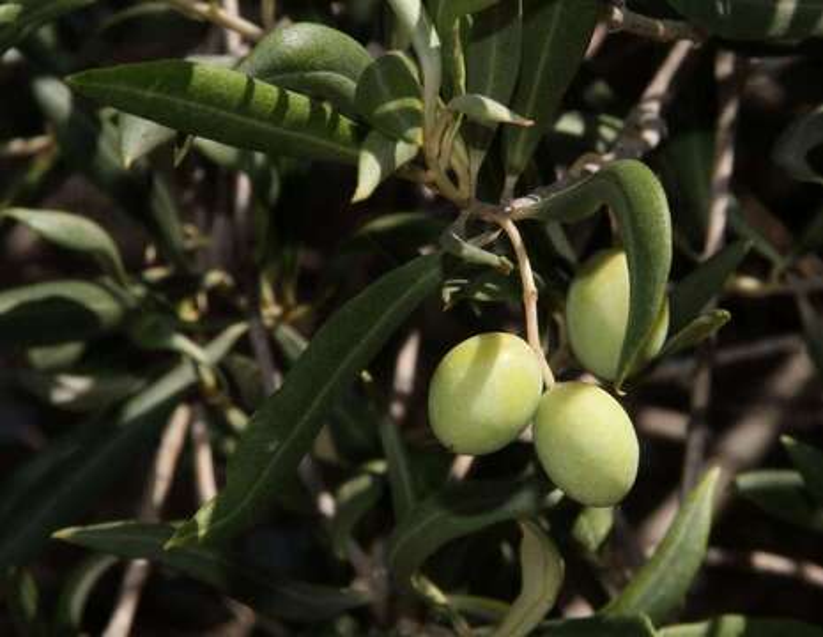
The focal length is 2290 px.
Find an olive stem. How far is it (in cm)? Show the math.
Location: (528, 294)
Edge pixels: (508, 218), (549, 390)
Size in the image = √((549 - 508)² + (390 - 218)²) = 177 px
Actual size ≈ 2.9 cm
Depth = focal length × actual size / size in the image = 2290 × 2.9 / 177 = 37.5 cm
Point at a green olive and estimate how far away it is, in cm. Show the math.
Location: (606, 315)
Edge pixels: (597, 253), (613, 379)
Size in the image = √((613 - 597)² + (379 - 253)²) = 127 px
Actual size ≈ 2.1 cm
Depth = focal length × actual size / size in the image = 2290 × 2.1 / 127 = 37.9 cm
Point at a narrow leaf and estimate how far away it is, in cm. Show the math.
Location: (218, 572)
Edge pixels: (55, 533), (363, 604)
Size in the image = √((363 - 55)² + (604 - 533)²) = 316 px
Actual size ≈ 6.5 cm
Depth = focal length × actual size / size in the image = 2290 × 6.5 / 316 = 47.1 cm
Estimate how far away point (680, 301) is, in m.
0.416
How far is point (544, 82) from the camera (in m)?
0.397
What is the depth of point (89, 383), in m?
0.549
